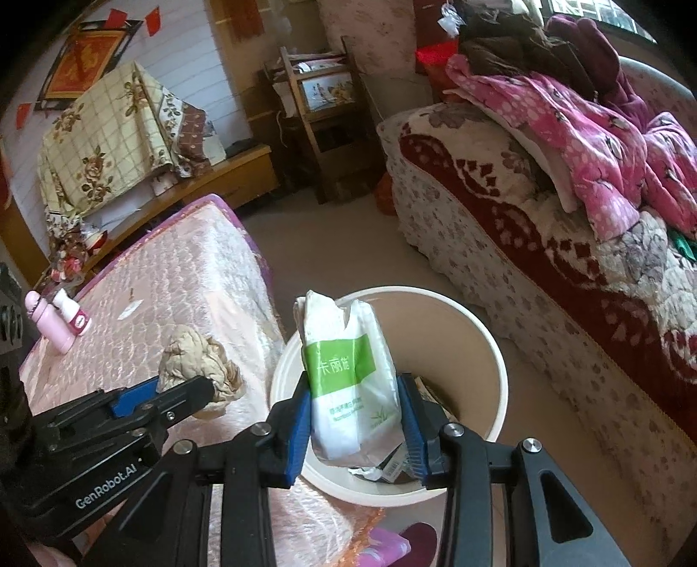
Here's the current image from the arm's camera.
In this image, the depth of the spot at pixel (172, 229) is roughly 20.7 inches.
Between the spot at pixel (543, 311) and the spot at pixel (279, 99), the greater distance from the camera belongs to the spot at pixel (279, 99).
Measured from the camera, the spot at pixel (289, 111) is 44.6 inches away.
From where the picture was taken, the spot at pixel (173, 244) is about 18.0 inches away.
